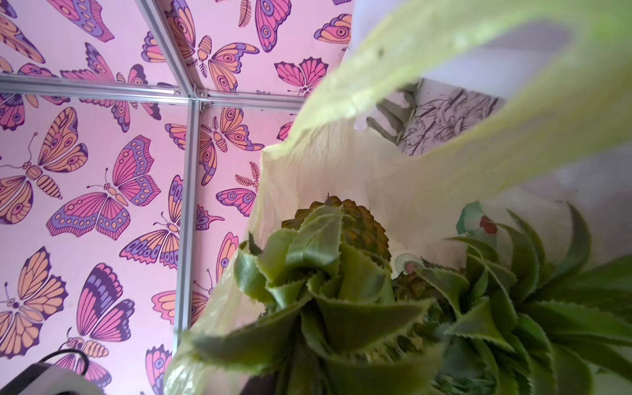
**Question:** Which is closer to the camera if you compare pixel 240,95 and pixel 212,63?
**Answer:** pixel 212,63

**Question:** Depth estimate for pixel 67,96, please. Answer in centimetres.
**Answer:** 60 cm

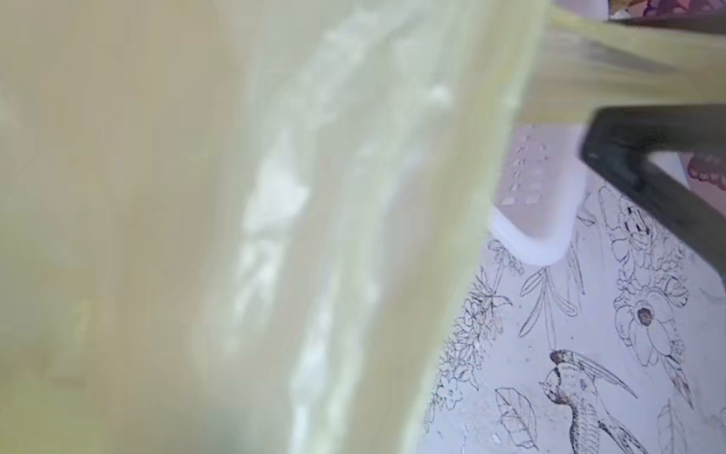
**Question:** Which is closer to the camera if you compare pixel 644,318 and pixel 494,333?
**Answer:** pixel 494,333

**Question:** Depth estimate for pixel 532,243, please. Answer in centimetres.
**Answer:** 35 cm

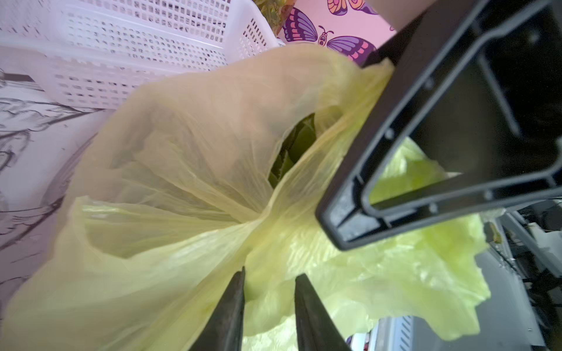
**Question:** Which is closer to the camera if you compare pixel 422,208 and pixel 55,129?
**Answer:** pixel 422,208

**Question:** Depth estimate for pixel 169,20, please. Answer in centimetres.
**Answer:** 38 cm

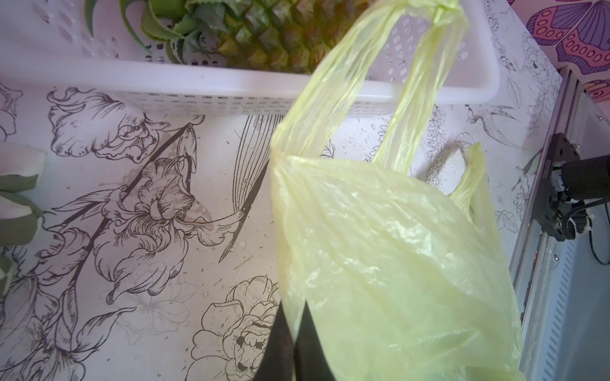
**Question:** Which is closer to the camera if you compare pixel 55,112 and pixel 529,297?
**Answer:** pixel 55,112

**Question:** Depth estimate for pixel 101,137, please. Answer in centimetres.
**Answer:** 17 cm

